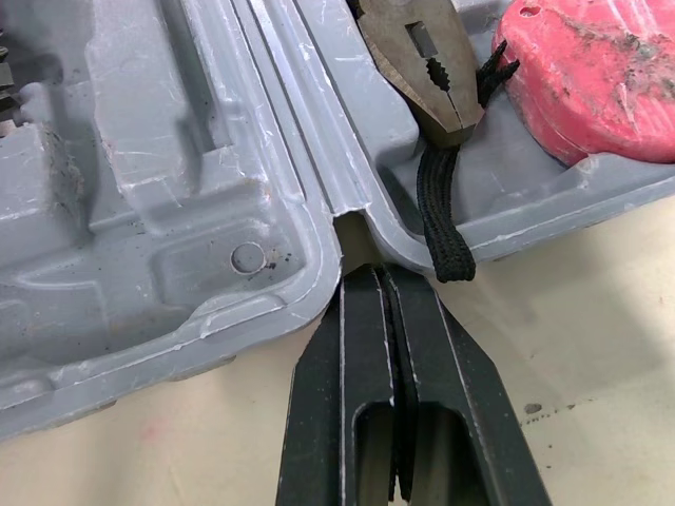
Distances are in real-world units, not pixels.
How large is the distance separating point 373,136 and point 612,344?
0.085 m

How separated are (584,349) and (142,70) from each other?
13.4cm

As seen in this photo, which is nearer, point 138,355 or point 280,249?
point 138,355

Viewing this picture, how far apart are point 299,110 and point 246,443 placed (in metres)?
0.079

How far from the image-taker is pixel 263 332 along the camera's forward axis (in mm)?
77

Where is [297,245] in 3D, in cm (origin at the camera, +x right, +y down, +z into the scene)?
(-0.9, -0.2, 9.0)

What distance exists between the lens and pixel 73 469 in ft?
0.305

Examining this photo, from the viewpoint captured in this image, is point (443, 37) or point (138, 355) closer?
point (138, 355)

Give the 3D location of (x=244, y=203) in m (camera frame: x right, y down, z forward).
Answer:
(-0.024, -0.013, 0.103)

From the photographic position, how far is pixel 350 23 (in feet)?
0.347

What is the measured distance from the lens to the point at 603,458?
101mm

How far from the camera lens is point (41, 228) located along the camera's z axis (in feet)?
0.303

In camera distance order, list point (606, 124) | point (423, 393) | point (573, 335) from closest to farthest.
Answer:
point (423, 393) < point (606, 124) < point (573, 335)

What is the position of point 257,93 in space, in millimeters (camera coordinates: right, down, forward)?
(-20, -39, 100)

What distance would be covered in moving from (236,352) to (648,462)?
0.104m

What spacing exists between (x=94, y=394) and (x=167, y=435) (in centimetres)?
2.9

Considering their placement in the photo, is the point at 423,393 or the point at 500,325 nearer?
the point at 423,393

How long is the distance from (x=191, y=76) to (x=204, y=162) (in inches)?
1.13

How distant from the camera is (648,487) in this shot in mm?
100

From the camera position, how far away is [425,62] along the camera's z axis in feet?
0.353

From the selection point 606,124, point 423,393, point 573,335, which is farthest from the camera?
point 573,335

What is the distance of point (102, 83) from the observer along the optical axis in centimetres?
9.9

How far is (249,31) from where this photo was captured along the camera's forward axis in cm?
10.5
